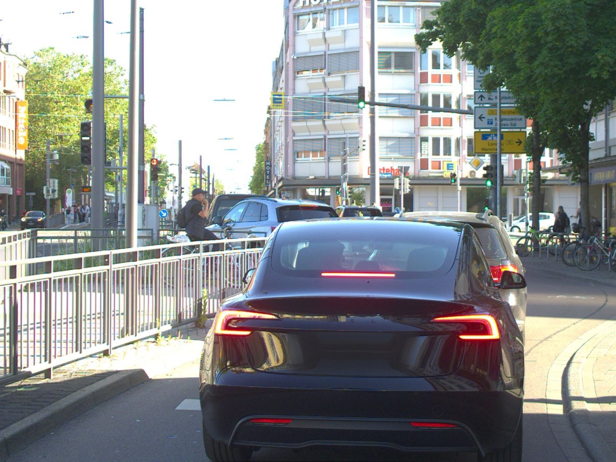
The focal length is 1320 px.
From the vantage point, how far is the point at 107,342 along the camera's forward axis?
1146cm

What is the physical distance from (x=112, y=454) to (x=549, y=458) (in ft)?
8.84

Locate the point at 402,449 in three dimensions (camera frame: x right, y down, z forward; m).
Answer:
(0.49, 1.12, 6.80)

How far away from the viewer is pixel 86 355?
1101 cm

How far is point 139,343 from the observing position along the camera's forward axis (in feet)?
40.2

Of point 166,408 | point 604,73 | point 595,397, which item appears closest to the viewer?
point 166,408

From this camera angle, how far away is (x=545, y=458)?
27.0 ft

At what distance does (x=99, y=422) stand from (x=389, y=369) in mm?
3101

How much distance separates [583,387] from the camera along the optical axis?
11.1m

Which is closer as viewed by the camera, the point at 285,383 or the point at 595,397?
the point at 285,383

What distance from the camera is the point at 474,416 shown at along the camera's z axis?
6.77 meters

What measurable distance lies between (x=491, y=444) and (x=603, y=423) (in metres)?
2.83

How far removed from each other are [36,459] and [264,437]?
170 centimetres

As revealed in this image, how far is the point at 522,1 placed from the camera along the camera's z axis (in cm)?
3501

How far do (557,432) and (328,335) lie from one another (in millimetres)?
2948

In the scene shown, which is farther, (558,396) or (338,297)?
(558,396)

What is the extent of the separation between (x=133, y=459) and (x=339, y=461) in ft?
4.22

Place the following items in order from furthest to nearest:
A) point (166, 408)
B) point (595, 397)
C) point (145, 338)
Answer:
point (145, 338)
point (595, 397)
point (166, 408)

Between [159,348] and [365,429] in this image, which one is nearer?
[365,429]

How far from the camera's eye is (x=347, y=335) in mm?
6890

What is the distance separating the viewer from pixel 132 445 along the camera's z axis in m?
8.41

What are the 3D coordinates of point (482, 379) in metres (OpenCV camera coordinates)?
(0.91, 0.77, 6.88)

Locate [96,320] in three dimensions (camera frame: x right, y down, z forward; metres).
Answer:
(-1.79, 0.75, 11.22)
